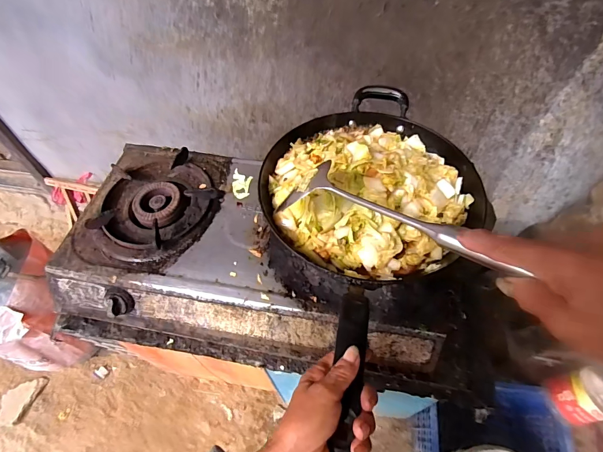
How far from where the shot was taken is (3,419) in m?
1.257

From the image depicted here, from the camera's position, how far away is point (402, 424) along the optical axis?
1187 millimetres

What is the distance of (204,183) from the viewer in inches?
29.73

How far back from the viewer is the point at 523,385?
1.036 metres

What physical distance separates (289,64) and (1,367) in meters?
1.546

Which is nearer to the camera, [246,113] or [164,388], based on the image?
[246,113]

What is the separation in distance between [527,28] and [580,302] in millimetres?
746

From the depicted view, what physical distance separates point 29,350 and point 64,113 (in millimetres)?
762

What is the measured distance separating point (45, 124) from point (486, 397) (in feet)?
5.022

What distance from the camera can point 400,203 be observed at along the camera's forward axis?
0.537 metres

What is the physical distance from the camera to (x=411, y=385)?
610 mm

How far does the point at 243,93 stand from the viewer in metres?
0.960

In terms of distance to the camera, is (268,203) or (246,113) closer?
(268,203)

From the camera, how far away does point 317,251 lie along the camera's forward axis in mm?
508

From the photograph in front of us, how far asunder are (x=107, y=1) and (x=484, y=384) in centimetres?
113.9

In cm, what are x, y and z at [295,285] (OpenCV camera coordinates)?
(-1.1, 10.3, 60.8)

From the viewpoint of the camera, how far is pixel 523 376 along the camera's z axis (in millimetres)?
1095

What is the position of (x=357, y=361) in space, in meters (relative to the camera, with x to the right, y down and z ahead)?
(0.054, 0.131, 0.337)

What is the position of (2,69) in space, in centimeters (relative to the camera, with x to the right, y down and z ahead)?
(-90.0, -47.1, 105.4)

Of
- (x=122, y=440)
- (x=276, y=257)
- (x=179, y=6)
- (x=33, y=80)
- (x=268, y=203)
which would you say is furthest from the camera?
(x=122, y=440)

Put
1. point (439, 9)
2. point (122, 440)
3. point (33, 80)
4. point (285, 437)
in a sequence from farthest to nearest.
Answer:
point (122, 440)
point (33, 80)
point (439, 9)
point (285, 437)

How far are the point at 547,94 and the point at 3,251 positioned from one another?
1481 millimetres

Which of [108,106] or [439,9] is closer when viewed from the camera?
[439,9]
